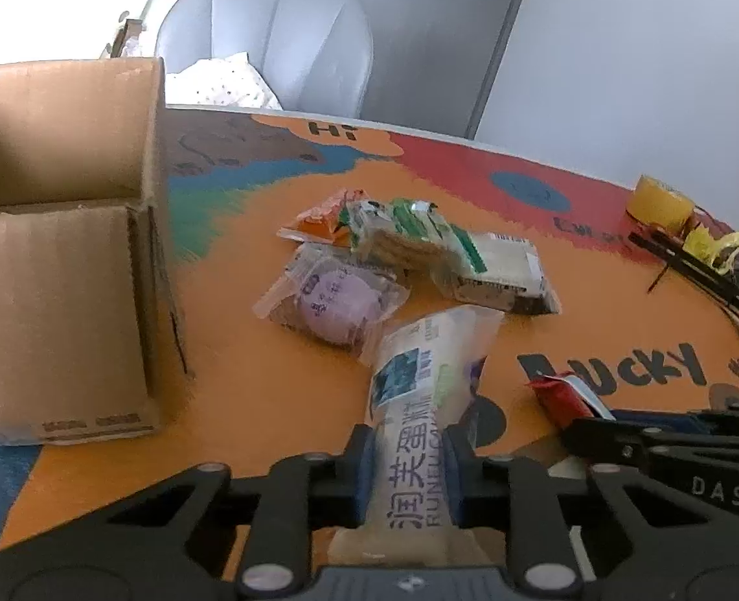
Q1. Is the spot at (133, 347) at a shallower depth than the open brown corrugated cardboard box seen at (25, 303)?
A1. No

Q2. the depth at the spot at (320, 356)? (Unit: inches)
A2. 9.2

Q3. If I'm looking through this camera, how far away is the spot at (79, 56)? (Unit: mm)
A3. 1375

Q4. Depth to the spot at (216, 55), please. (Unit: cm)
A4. 94.2

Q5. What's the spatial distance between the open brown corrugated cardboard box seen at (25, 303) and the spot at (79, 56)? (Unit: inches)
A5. 72.5

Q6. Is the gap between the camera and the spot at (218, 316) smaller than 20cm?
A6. No

